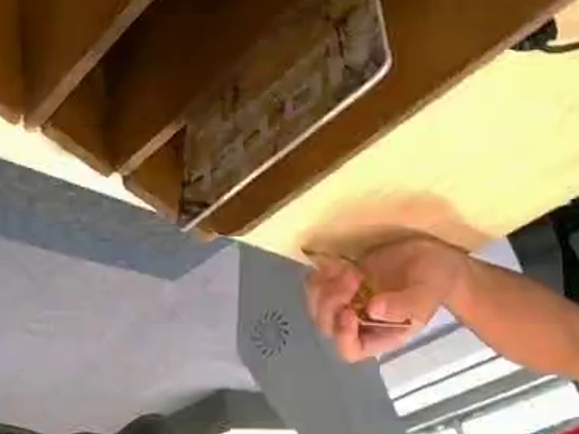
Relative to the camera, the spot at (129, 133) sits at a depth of 0.17 meters.
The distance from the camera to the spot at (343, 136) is 0.16 meters.
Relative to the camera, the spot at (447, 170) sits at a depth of 0.48 meters.
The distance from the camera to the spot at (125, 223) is 1.82 meters.
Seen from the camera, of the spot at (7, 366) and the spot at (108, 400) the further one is the spot at (108, 400).
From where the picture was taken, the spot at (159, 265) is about 2.09 meters away.
